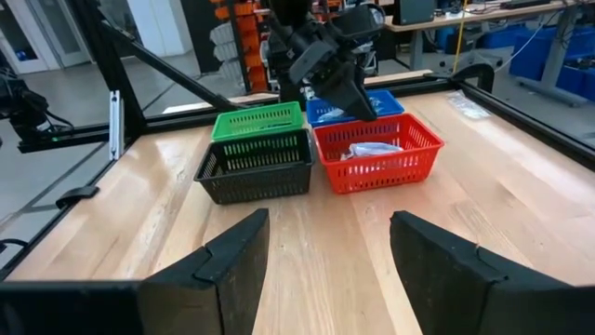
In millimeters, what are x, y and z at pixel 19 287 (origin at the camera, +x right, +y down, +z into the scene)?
(-33, 14, 35)

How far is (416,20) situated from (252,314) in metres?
2.282

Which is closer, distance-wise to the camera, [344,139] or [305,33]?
[305,33]

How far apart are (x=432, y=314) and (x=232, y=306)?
5.1cm

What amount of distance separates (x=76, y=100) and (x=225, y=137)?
157.64 inches

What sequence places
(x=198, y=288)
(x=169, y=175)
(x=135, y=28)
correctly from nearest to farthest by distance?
(x=198, y=288)
(x=169, y=175)
(x=135, y=28)

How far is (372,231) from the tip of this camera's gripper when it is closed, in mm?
240

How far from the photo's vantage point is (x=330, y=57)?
1.135ft

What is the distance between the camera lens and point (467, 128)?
1.650 feet

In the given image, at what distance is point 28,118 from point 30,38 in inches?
209.37

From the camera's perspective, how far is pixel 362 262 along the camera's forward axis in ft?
0.979

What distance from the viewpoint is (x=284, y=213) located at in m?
0.379

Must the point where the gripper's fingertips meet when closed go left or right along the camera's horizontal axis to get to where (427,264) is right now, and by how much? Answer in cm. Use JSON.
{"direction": "right", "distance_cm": 2.3}

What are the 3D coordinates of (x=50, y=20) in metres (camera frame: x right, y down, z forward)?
(-3.638, -2.178, 4.366)

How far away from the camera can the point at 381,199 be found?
0.377 metres

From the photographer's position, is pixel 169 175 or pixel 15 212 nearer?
pixel 169 175

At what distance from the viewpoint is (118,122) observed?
616 millimetres

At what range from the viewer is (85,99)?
3479 millimetres

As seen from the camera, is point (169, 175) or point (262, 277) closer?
point (262, 277)

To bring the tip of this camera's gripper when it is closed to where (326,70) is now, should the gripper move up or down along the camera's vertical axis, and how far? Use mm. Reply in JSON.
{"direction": "up", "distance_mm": 138}

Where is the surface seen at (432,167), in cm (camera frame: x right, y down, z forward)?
(18.7, -0.4, 42.1)

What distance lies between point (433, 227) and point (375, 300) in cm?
20.1

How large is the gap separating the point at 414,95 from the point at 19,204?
2758mm

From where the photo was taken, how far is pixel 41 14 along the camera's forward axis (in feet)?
13.934

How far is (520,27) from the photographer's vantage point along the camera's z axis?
3191 millimetres

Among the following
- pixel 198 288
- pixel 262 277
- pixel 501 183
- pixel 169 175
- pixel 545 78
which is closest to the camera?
pixel 198 288

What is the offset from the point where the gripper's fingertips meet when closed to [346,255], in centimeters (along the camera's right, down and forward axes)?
(3.7, 6.9, 20.0)
